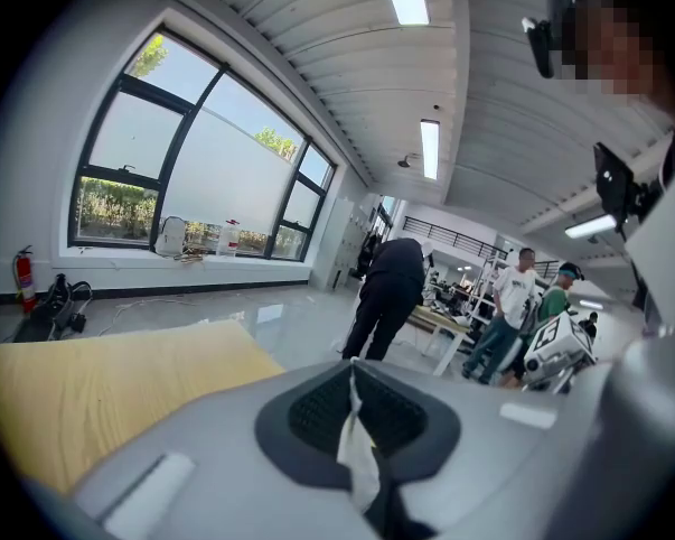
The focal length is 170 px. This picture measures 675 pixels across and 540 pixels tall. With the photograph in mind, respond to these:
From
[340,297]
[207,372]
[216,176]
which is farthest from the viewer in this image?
[340,297]

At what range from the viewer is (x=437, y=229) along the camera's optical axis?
472.6 centimetres

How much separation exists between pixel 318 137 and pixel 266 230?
5.516 feet

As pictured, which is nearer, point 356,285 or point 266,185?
point 266,185

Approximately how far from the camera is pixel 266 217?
94.30 inches

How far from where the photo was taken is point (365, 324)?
1112 mm

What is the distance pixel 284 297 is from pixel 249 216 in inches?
48.85

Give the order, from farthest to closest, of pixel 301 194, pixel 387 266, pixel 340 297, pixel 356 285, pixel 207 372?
1. pixel 356 285
2. pixel 340 297
3. pixel 301 194
4. pixel 387 266
5. pixel 207 372

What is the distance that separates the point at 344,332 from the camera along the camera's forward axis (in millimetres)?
1974

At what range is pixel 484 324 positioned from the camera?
8.193 ft

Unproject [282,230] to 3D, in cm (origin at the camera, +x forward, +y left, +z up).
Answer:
(271.1, 90.8, 66.0)

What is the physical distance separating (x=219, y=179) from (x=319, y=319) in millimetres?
2089

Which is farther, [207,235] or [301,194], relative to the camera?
[301,194]

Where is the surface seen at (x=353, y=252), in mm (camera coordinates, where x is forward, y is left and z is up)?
(3678, -342, 383)

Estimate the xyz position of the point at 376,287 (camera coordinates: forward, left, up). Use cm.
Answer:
(105.1, -24.9, -11.0)

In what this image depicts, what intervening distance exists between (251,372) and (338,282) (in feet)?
10.91

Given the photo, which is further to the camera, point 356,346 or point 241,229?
point 241,229

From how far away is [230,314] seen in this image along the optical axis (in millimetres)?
1541

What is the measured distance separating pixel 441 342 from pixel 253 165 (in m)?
3.98

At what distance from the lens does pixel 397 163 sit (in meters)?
2.18

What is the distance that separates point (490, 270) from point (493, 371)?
1.78 m

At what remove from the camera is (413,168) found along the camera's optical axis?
106.99 inches

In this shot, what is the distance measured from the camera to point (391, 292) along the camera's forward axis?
1.02 metres
